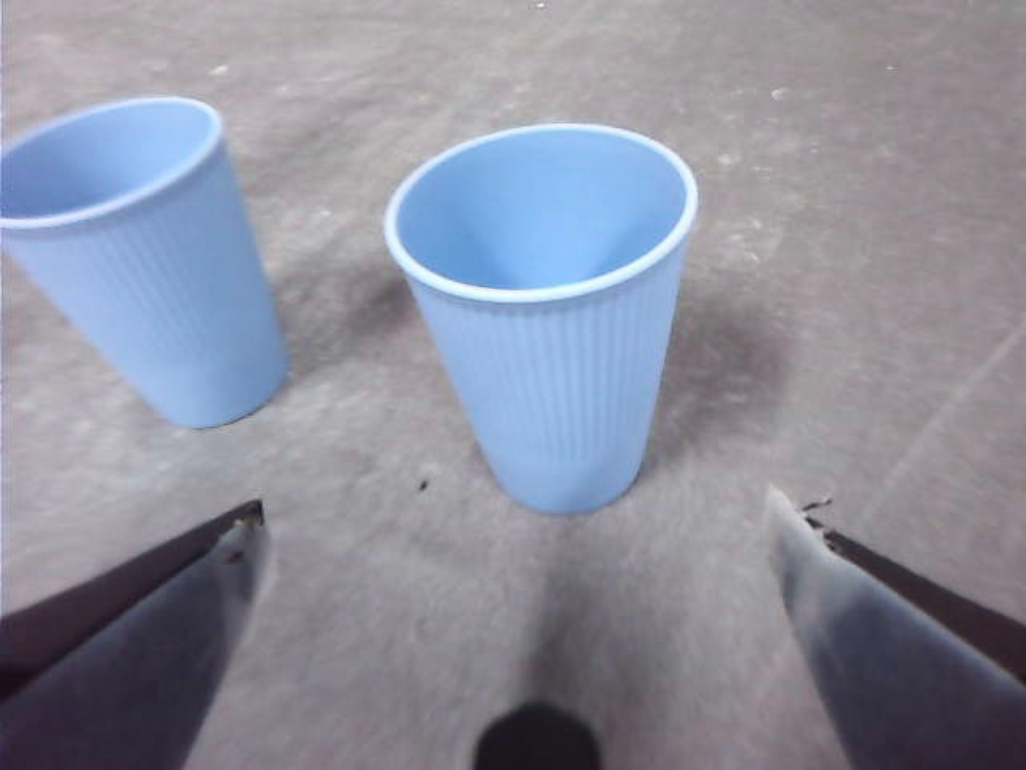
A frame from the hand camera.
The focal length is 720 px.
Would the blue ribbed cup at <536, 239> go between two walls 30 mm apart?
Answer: No
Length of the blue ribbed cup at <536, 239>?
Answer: Approximately 108 mm
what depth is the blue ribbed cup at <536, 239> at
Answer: Approximately 240 mm
